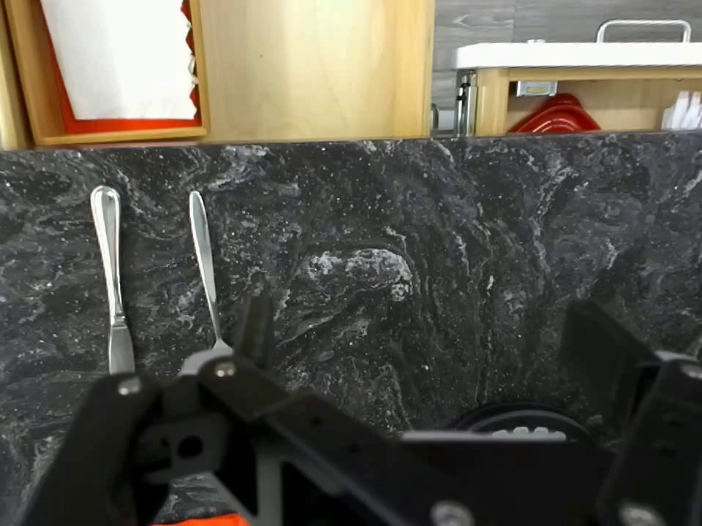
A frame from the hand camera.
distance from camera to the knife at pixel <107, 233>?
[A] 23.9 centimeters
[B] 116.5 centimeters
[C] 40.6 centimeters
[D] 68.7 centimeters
[C]
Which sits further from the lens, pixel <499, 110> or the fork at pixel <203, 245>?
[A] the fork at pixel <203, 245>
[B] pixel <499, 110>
[B]
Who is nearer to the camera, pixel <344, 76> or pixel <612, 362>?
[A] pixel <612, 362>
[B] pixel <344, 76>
[A]
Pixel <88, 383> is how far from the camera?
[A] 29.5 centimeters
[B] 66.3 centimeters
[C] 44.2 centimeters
[C]
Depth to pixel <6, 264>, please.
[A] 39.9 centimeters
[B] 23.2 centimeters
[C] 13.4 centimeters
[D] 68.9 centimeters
[A]
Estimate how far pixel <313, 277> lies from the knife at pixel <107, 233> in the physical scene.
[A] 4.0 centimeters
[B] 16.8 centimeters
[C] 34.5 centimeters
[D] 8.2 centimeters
[B]
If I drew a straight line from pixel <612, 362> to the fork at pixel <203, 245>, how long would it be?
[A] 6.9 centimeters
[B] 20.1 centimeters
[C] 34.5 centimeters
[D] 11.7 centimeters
[C]
